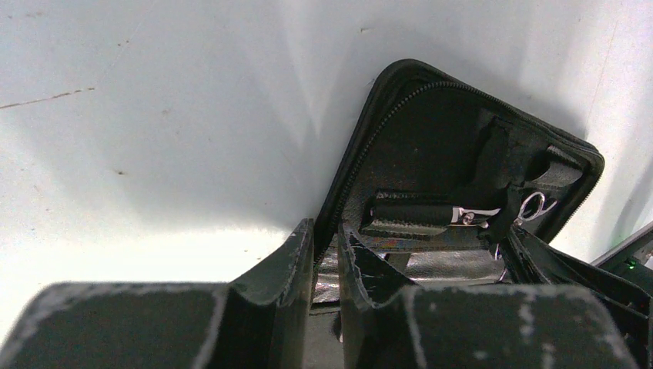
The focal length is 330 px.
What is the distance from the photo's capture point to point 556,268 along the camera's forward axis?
19.4 centimetres

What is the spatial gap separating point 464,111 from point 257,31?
0.10 metres

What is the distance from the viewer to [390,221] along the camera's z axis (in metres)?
0.16

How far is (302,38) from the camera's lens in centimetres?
11.2

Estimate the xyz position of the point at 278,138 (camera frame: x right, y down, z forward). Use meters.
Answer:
(-0.019, -0.017, 0.125)

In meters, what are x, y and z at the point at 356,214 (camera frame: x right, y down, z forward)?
(0.012, 0.013, 0.152)

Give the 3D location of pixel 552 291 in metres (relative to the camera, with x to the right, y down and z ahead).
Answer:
(0.022, 0.011, 0.033)

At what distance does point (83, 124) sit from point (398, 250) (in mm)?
148

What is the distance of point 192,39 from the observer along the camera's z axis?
9.7cm

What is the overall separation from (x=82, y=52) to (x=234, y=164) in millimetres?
54

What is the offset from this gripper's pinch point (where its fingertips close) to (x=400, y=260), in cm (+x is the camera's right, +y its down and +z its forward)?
(4.2, 2.4, 3.7)

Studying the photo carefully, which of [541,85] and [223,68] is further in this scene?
[541,85]

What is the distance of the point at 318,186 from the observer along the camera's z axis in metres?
0.14

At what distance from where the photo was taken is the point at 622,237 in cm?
41.5

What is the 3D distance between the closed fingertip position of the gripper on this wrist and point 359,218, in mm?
17

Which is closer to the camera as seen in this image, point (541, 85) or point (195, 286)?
point (195, 286)

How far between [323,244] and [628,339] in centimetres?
15.9

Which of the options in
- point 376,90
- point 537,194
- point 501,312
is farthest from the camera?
point 537,194

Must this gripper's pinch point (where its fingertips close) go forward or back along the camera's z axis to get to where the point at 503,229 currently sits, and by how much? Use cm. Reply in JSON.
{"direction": "forward", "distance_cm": 6.2}

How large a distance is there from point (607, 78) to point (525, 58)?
0.319 ft

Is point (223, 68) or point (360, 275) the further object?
point (223, 68)

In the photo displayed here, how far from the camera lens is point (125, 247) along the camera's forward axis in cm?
11.5

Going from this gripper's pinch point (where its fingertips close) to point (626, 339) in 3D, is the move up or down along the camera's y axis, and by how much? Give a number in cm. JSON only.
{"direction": "down", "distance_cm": 5.8}

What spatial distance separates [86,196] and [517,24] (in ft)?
0.63

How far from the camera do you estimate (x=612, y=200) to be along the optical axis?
33.7 centimetres

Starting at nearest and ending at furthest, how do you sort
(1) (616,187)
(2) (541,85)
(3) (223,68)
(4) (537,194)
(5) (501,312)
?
(5) (501,312), (3) (223,68), (2) (541,85), (4) (537,194), (1) (616,187)

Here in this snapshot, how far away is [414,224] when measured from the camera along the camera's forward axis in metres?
0.17
